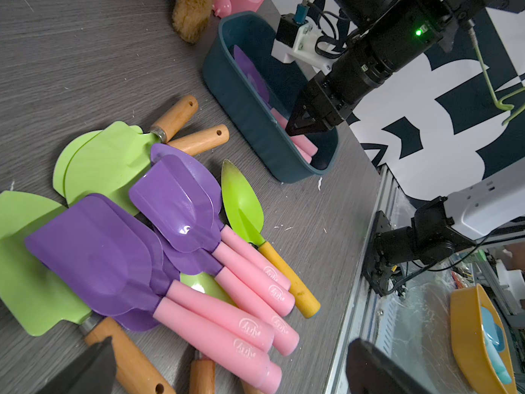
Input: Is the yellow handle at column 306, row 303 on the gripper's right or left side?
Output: Right
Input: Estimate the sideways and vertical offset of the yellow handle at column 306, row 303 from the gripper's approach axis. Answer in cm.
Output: Right 9.6 cm, down 13.7 cm
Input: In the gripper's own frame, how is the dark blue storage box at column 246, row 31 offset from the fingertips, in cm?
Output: Right 3.3 cm, up 14.9 cm, forward 42.1 cm
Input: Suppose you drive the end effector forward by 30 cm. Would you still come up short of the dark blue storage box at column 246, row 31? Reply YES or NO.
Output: YES
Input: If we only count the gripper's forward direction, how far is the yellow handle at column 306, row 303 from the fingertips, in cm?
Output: ~16.2 cm
